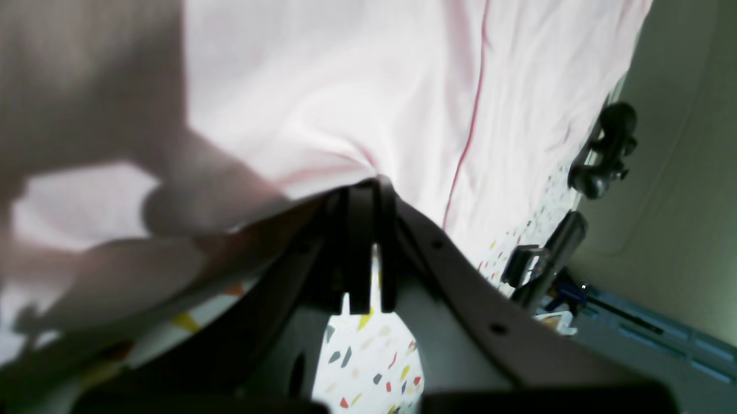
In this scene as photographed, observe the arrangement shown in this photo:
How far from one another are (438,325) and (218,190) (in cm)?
6.9

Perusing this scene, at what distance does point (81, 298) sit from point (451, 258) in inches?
3.53

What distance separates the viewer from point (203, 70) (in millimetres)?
78

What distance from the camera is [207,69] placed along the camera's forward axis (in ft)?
0.26

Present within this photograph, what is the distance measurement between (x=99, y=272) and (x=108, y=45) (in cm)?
5.2

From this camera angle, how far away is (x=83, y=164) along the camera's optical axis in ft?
0.23

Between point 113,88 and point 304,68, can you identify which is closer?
point 113,88

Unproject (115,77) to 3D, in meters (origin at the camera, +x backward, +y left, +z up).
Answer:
(-0.067, 0.053, 0.027)

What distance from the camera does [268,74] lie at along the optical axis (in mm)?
88

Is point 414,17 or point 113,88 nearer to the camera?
point 113,88

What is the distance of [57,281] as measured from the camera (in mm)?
72

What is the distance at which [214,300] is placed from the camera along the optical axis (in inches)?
3.84

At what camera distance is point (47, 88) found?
0.06 m

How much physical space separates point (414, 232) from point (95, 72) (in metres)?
0.08

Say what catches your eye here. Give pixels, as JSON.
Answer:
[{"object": "T-shirt", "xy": [343, 84]}]

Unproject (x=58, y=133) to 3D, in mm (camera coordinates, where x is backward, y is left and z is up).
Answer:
(-64, 63, 15)

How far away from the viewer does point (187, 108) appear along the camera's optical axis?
78 millimetres
